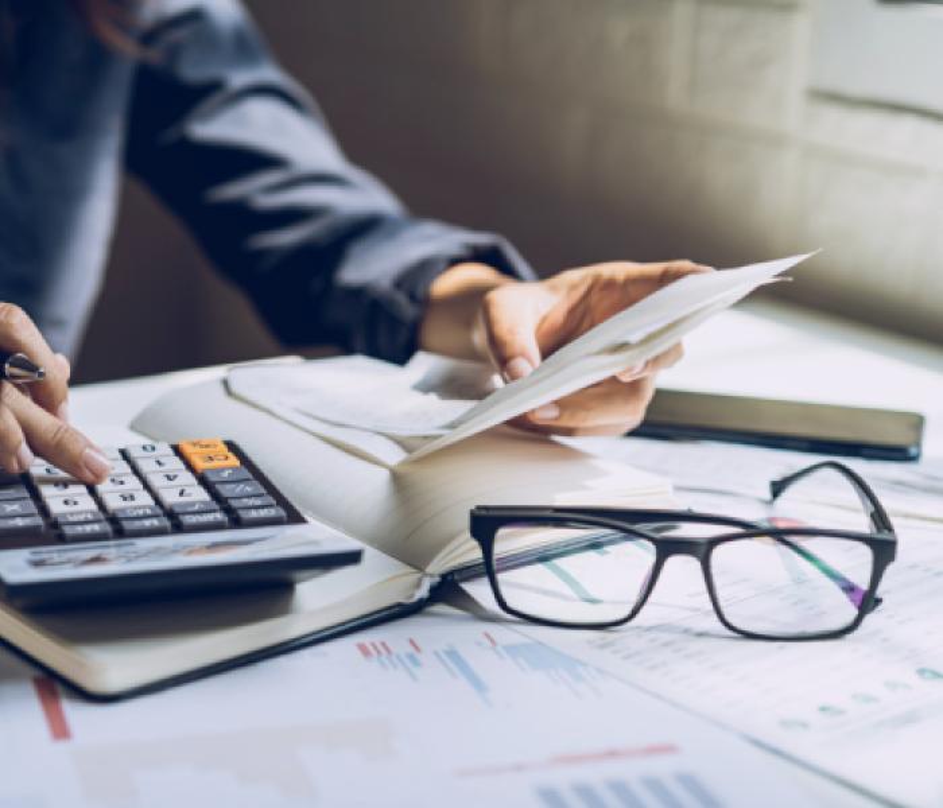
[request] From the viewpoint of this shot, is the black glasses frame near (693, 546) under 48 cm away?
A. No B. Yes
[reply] A
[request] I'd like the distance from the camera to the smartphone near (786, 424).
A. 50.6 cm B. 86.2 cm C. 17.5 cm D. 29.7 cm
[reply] B
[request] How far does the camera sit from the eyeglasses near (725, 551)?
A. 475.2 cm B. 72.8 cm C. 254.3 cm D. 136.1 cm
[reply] B
